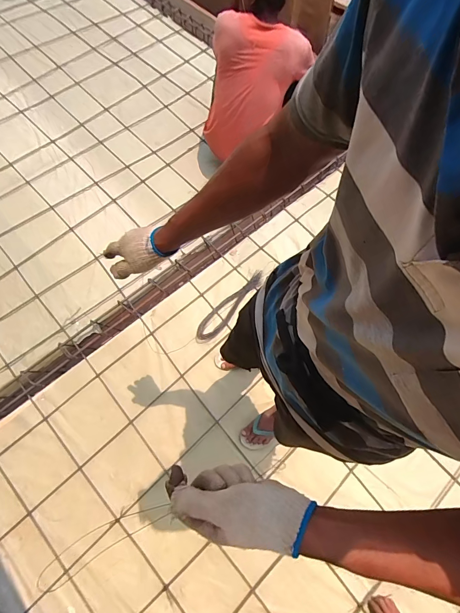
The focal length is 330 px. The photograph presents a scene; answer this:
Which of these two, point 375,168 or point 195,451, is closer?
point 375,168

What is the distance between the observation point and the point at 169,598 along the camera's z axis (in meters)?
1.09

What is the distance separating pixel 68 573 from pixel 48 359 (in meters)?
0.74

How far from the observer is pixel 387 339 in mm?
250

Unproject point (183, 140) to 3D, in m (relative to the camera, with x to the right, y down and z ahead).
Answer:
(-0.258, -0.927, 1.856)

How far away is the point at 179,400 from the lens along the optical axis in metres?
1.36

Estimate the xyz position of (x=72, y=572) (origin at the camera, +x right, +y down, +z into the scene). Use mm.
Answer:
(-524, 885, 1101)

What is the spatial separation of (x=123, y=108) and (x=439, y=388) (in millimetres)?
1992

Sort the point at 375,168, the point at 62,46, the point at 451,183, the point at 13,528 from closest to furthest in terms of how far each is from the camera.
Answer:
the point at 451,183, the point at 375,168, the point at 13,528, the point at 62,46

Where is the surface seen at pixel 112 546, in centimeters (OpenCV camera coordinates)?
(-40.4, 82.9, 114.3)

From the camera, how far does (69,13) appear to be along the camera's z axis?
1.85 m

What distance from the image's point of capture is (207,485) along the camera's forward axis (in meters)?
0.38

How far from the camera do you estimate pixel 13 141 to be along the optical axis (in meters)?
1.58

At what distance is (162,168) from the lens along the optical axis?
1.79 m

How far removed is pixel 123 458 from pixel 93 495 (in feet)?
0.49

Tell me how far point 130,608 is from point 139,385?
0.72m

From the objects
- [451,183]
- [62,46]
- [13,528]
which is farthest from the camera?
[62,46]

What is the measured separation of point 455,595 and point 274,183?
47.2 centimetres

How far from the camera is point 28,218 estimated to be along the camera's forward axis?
1513 mm

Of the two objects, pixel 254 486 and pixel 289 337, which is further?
pixel 289 337

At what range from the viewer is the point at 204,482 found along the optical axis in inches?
15.17

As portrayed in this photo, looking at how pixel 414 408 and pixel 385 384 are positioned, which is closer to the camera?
pixel 414 408

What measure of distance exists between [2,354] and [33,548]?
0.70 metres
